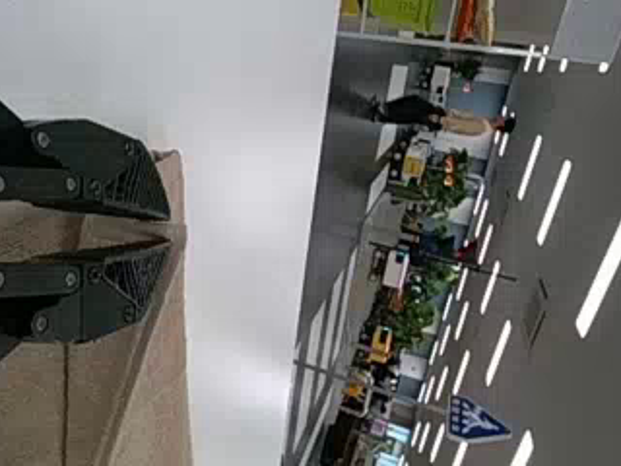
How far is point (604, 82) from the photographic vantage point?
5191 millimetres

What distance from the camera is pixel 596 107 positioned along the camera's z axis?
523.0 cm

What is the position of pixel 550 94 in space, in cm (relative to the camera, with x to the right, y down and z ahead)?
(455.7, -264.5, 792.0)

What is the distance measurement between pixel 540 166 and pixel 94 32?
829.9 cm

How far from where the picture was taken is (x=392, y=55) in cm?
608.5

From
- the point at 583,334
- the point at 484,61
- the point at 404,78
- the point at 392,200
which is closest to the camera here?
the point at 583,334

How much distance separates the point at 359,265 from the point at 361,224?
0.933 meters

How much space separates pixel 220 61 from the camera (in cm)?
35.8

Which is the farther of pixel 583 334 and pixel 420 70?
pixel 420 70

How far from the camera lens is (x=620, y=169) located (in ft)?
13.548

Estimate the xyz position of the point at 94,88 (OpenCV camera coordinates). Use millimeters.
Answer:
(-128, -86, 246)

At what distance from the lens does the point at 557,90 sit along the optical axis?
7446mm

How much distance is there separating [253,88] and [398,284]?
27.856 feet

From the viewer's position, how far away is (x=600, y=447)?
10.708ft

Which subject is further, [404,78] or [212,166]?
[404,78]

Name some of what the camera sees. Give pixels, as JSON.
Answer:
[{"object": "brown cloth", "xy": [156, 389]}]

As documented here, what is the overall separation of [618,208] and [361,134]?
2.821m

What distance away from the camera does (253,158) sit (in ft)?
1.518
